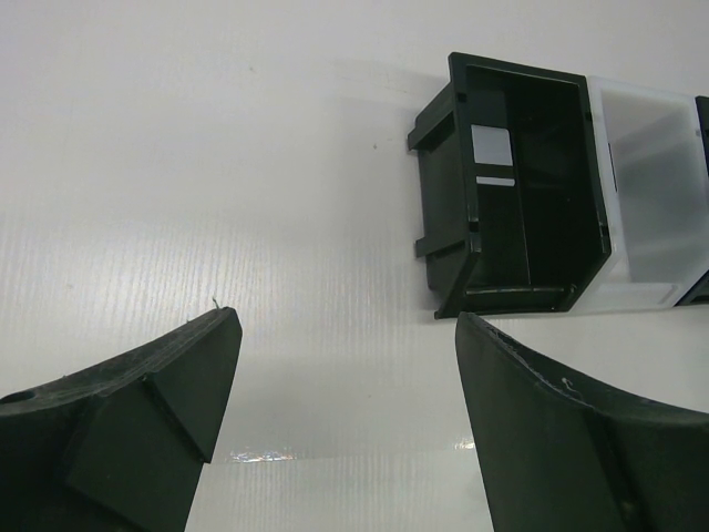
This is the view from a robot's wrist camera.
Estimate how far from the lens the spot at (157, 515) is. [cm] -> 9.2 cm
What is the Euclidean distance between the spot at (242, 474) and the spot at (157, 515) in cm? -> 21.1 cm
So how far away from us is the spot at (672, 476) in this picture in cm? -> 4.9 cm
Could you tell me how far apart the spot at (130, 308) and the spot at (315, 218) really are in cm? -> 13.8 cm
